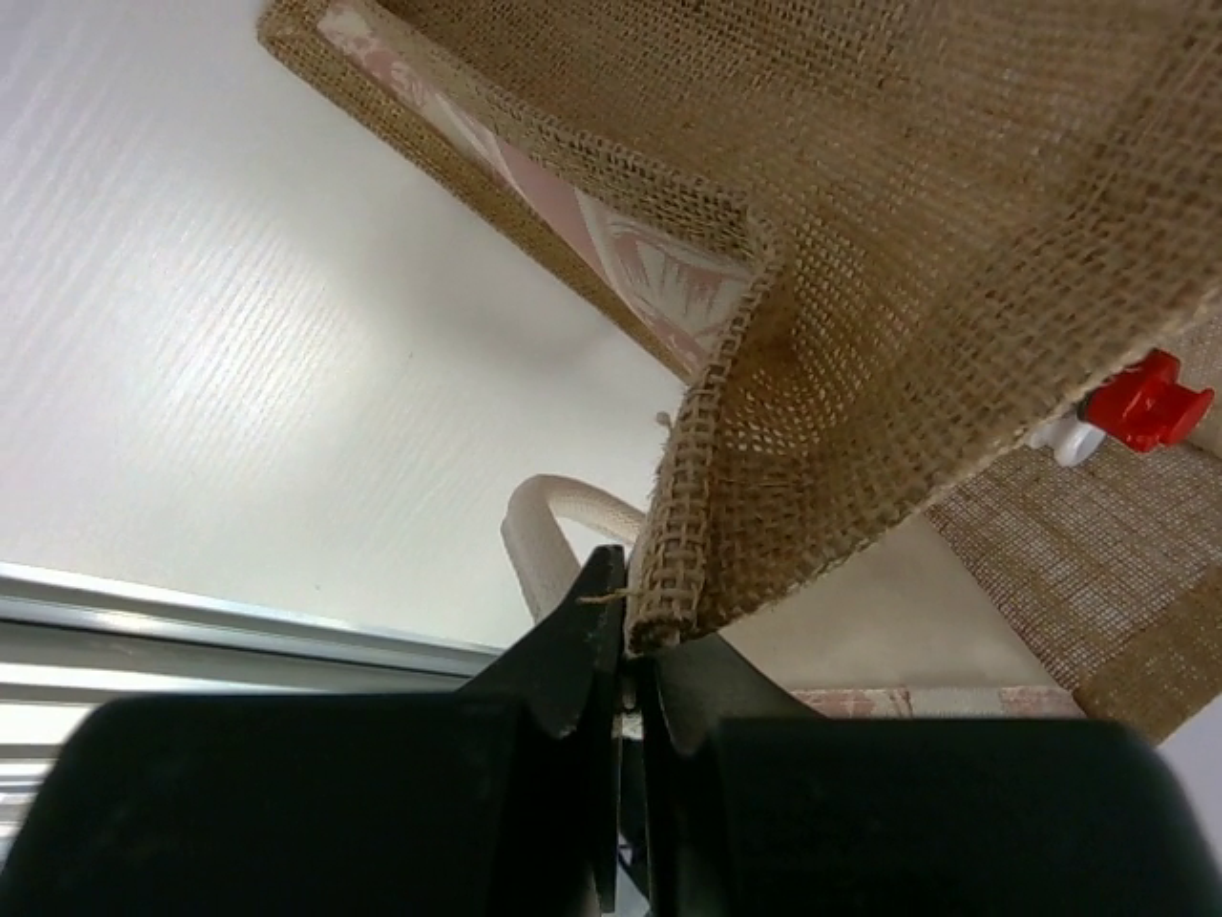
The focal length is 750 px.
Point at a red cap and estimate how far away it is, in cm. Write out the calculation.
Location: (1138, 405)
Endpoints: (1117, 438), (1179, 370)
Apparent size = √((1179 − 1117)² + (438 − 370)²) = 92 px
Physical size ≈ 2.7 cm
Depth = focal length × physical size ÷ apparent size = 750 × 2.7 ÷ 92 = 22.0 cm
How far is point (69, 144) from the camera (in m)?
0.202
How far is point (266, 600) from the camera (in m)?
0.324
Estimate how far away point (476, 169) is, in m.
0.266
